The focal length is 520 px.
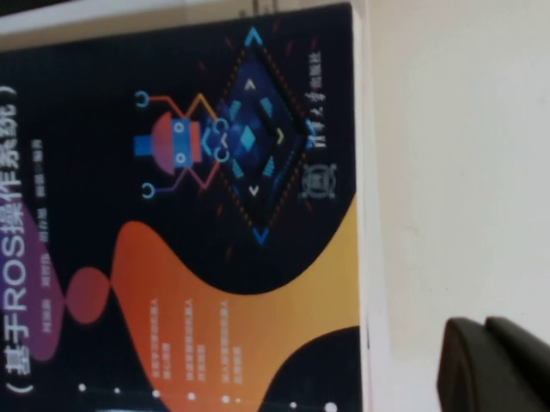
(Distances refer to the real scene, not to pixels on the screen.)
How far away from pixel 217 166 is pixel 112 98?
60 mm

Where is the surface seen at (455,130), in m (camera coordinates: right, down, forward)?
(0.089, -0.039, 0.246)

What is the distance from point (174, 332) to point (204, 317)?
1.7 centimetres

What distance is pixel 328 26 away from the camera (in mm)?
206

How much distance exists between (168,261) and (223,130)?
62mm

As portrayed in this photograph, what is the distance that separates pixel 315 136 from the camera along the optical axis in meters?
0.21

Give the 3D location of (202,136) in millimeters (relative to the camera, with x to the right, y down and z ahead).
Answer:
(-28, -33, 220)

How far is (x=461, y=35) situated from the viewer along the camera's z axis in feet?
0.80

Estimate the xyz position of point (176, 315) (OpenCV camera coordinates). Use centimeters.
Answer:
(-4.0, 4.5, 22.7)

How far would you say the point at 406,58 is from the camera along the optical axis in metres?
0.25

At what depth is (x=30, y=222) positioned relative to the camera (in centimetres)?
24.9

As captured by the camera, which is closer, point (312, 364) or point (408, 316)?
point (312, 364)

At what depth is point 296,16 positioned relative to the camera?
0.680ft

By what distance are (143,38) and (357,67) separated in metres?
0.10

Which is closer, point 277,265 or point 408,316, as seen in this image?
point 277,265

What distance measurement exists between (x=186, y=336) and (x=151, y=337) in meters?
0.02

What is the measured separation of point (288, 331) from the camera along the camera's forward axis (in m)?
0.21

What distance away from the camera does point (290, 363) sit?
0.696 feet

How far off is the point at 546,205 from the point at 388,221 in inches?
2.76

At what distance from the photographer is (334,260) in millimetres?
204
